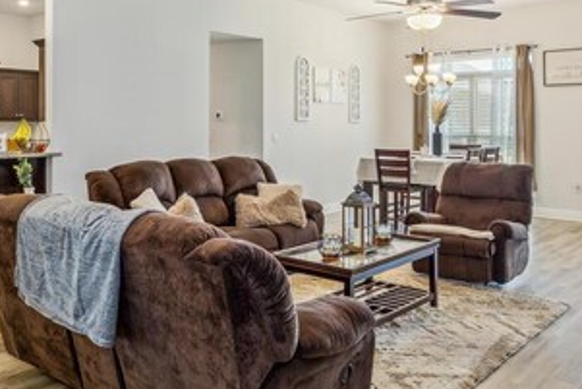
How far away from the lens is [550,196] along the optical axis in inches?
359

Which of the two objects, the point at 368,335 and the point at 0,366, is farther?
the point at 0,366

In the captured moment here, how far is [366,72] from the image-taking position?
9.88 meters

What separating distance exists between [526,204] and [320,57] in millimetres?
4054

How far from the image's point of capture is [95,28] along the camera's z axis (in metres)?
5.71

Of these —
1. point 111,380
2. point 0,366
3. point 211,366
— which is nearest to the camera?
point 211,366

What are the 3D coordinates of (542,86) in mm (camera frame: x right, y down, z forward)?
(3469, -1547, 8966)

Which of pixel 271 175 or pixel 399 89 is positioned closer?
pixel 271 175

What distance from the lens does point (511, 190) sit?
572cm

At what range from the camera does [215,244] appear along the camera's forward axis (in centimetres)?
212

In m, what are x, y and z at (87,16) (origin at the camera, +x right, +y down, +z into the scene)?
(-1.94, -1.70, 5.63)

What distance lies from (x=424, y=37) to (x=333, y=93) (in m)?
1.96

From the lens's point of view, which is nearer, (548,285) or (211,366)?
(211,366)

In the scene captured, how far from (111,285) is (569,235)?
6722 millimetres

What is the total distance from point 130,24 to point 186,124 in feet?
4.22

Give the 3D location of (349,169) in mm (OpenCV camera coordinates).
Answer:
(857, -416, 9648)

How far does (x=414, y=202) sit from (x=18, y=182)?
531 centimetres

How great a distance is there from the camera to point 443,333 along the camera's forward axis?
423 centimetres

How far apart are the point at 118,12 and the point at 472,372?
445 cm

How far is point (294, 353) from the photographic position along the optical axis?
2285 millimetres

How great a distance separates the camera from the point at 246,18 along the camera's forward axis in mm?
7451

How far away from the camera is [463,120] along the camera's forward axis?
9.73 m

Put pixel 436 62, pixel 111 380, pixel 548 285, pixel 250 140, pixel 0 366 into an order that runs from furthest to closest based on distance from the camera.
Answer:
1. pixel 436 62
2. pixel 250 140
3. pixel 548 285
4. pixel 0 366
5. pixel 111 380
